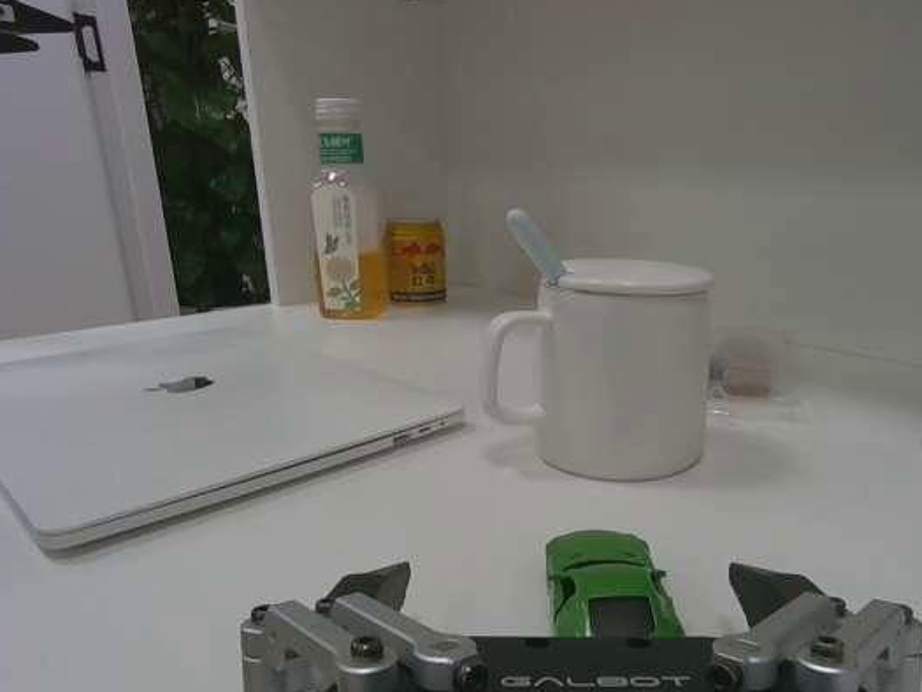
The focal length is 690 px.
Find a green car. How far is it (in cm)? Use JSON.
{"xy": [606, 589], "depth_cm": 21.0}
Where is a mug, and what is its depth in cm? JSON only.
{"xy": [619, 413], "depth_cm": 32.4}
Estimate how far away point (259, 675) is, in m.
0.158
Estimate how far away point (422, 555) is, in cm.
26.9
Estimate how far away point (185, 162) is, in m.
2.208
